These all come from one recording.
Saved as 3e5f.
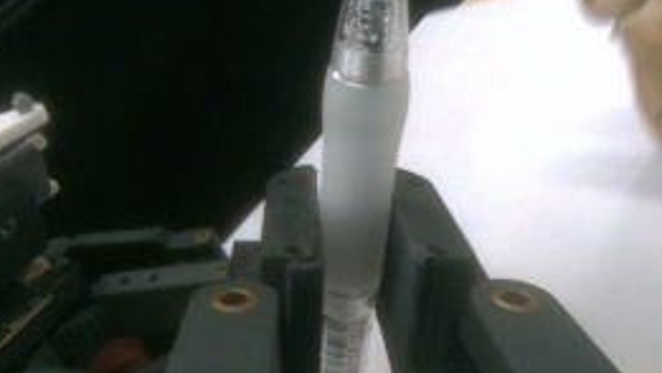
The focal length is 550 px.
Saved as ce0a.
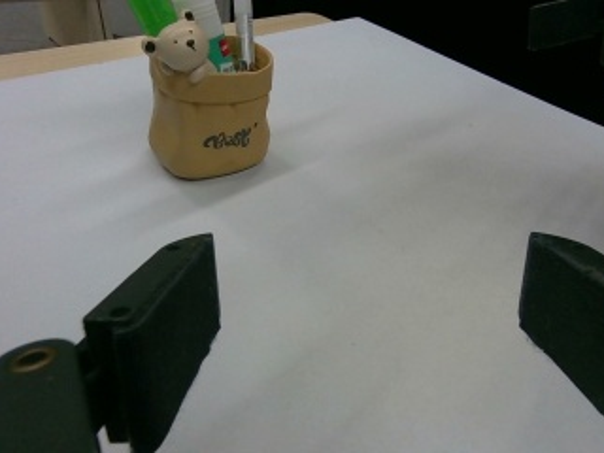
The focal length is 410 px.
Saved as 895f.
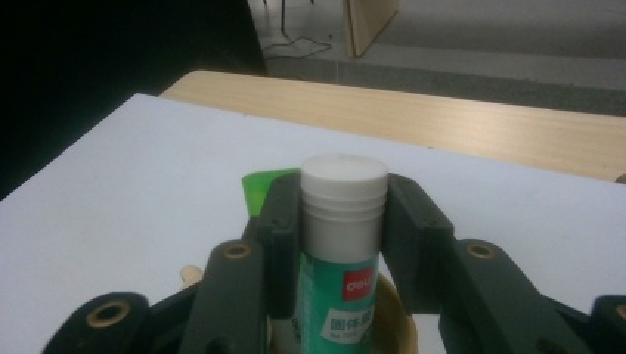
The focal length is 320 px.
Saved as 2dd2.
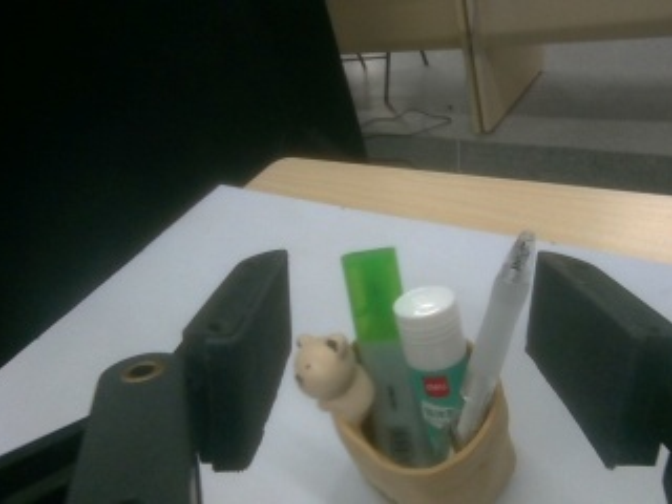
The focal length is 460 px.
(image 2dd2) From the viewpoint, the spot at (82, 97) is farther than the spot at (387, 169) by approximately 42.5 cm.
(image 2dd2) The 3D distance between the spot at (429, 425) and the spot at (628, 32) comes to 154.2 cm.
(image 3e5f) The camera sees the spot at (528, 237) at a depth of 29.3 cm.
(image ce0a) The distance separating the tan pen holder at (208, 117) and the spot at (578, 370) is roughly 23.7 cm.
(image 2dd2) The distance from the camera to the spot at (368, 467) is 18.2 cm.
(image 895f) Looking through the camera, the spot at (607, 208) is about 20.2 cm away.
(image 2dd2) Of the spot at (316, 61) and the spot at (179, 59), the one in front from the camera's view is the spot at (179, 59).
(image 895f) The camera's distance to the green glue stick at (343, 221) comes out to 8.2 cm.
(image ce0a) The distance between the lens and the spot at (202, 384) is 18.8 cm.
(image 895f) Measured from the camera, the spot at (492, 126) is 29.4 cm away.
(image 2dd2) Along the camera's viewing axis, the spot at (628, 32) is 127.5 cm out.
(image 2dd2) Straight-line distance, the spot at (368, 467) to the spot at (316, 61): 123.3 cm.
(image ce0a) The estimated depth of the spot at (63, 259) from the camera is 23.0 cm.
